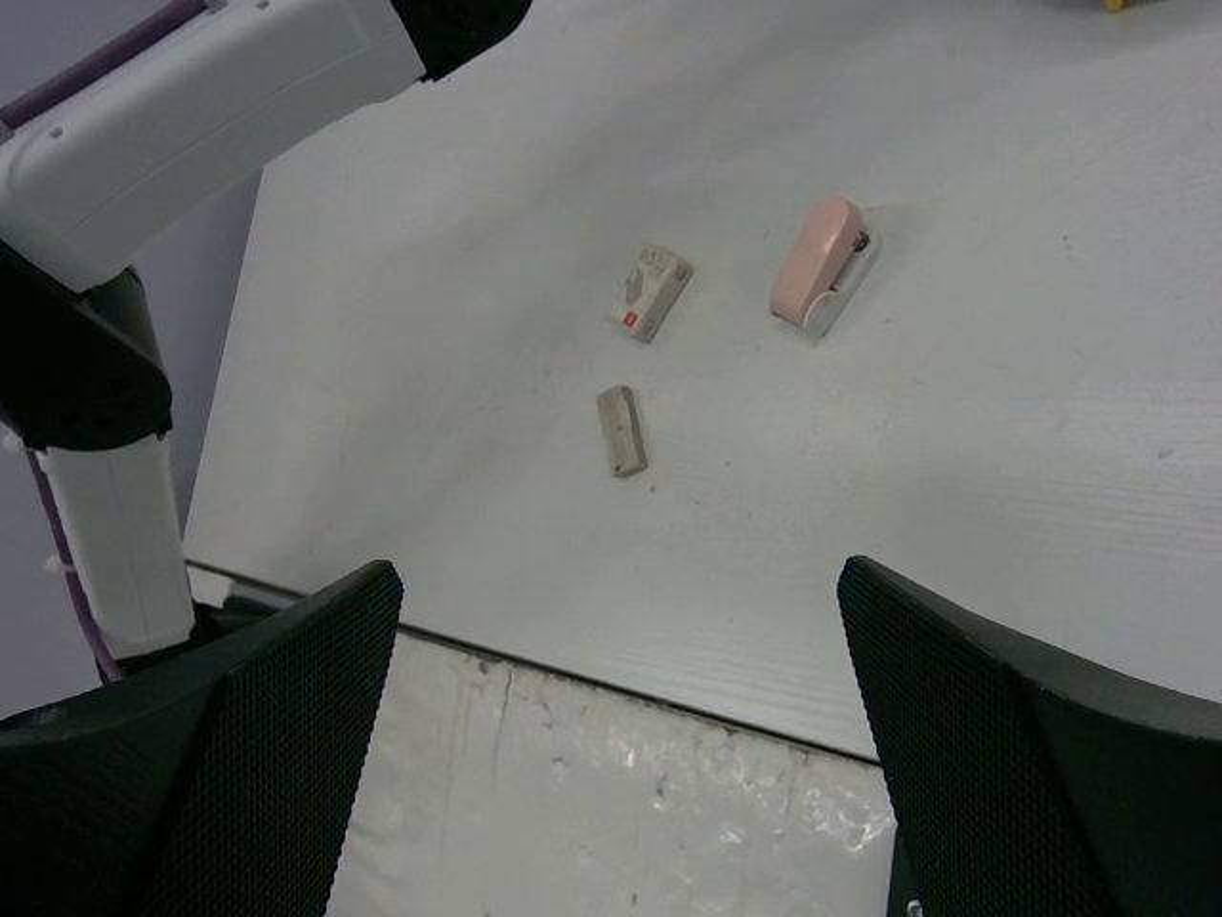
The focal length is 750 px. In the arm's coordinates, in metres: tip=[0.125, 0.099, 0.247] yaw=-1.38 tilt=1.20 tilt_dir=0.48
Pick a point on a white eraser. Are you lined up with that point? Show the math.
White eraser: pixel (659, 276)
Going straight down, the gripper lands at: (942, 608)
Offset right in the picture ≈ -0.138 m
Offset up in the picture ≈ 0.198 m
Picture right, in the arm's axes = (cos(yaw), sin(yaw)) = (cos(-1.38), sin(-1.38)) = (0.190, -0.982)
Picture up, in the arm's axes = (-sin(yaw), cos(yaw)) = (0.982, 0.190)
Move = offset right * picture right + offset up * picture up = -0.138 * (0.190, -0.982) + 0.198 * (0.982, 0.190) = (0.168, 0.173) m
New position = tip + move = (0.125, 0.099) + (0.168, 0.173) = (0.293, 0.272) m
Distance to move = sqrt(0.168^2 + 0.173^2) = 0.241 m
Lined up (within 0.02 m)? 0.241 >= 0.02, so no
